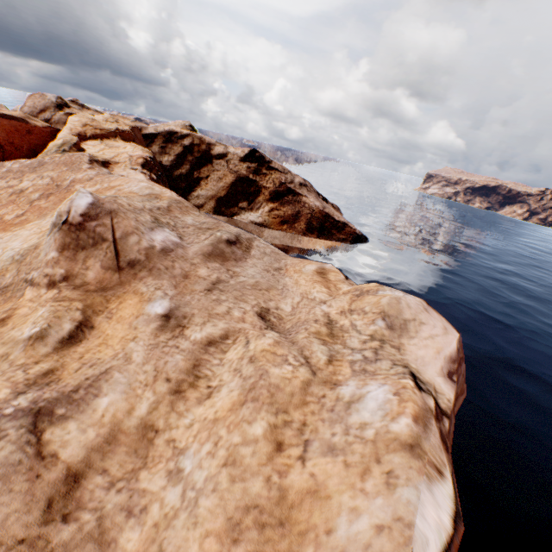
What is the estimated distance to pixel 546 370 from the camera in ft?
71.3

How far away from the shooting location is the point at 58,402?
633 centimetres

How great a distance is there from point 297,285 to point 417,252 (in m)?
40.2

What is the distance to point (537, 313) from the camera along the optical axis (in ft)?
104

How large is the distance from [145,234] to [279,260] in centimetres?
549

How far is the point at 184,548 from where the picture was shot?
4.42 meters

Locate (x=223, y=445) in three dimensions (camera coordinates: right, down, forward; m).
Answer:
(-1.08, 3.50, 5.70)

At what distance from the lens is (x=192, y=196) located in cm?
4047

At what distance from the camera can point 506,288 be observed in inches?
1474

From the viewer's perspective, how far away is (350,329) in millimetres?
8664

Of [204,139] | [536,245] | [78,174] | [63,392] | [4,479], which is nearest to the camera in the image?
[4,479]

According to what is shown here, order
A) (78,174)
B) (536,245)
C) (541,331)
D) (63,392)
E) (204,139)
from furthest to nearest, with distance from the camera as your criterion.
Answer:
(536,245)
(204,139)
(541,331)
(78,174)
(63,392)

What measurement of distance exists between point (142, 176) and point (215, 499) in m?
28.6

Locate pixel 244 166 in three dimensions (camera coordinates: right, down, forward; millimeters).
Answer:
(-4577, -15862, 40125)

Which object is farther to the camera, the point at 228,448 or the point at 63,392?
the point at 63,392

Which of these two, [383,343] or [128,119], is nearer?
[383,343]

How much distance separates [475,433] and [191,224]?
60.3 ft

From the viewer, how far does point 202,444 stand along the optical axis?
588 cm

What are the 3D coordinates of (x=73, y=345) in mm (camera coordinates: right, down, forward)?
(-5759, 1977, 7859)

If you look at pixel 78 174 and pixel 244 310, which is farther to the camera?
pixel 78 174

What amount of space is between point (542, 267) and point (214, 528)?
70444mm

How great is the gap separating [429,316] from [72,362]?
10.5 m

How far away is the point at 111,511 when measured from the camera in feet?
16.6
